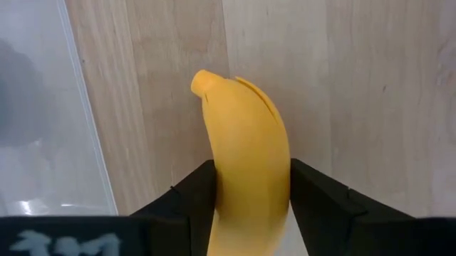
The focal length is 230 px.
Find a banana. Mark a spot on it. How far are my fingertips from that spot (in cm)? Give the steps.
Where the fingertips would meet: pixel (251, 168), depth ~ 10.9 cm
Banana: pixel (243, 120), depth ~ 8.7 cm
Forward = object depth - fingertip depth = 8.7 - 10.9 = -2.2 cm
Right of the fingertips ~ -0.5 cm
Down from the fingertips ~ -2.2 cm
Total distance = sqrt(forward**2 + right**2 + down**2) = sqrt((-2.2)**2 + (-0.5)**2 + (-2.2)**2) = 3.2 cm
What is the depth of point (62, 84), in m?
0.123
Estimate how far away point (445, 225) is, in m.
0.036
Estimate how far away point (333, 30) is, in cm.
10.6
